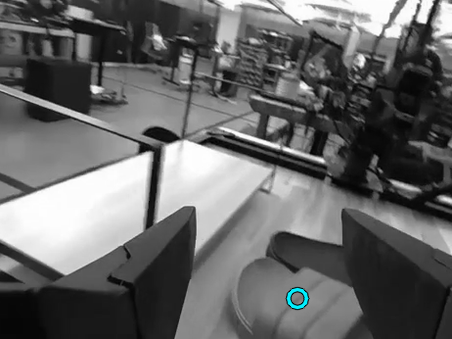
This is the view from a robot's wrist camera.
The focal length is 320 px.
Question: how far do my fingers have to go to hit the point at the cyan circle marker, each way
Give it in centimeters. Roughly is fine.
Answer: Travel 4 centimetres to the right, 15 centimetres down and 13 centimetres forward.

